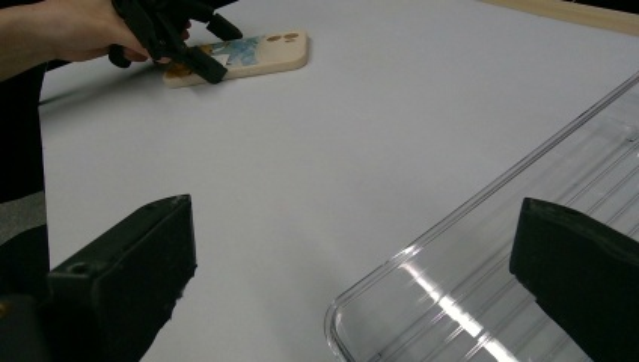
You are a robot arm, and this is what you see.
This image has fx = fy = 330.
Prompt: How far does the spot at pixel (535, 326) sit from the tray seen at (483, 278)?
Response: The distance from the tray seen at (483, 278) to the spot at pixel (535, 326) is 3.0 centimetres.

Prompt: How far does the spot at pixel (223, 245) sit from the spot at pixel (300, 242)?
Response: The distance from the spot at pixel (300, 242) to the spot at pixel (223, 245) is 5.3 centimetres.

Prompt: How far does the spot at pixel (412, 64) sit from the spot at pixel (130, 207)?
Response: The distance from the spot at pixel (130, 207) to the spot at pixel (412, 64) is 27.8 centimetres.

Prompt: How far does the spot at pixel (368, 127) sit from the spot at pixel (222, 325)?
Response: The distance from the spot at pixel (222, 325) to the spot at pixel (368, 127) is 17.7 centimetres.

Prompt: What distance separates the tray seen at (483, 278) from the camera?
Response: The distance from the camera to the tray seen at (483, 278) is 17.1 centimetres.

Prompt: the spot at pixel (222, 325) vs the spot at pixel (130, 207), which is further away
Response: Of the spot at pixel (222, 325) and the spot at pixel (130, 207), the one farther from the camera is the spot at pixel (130, 207).

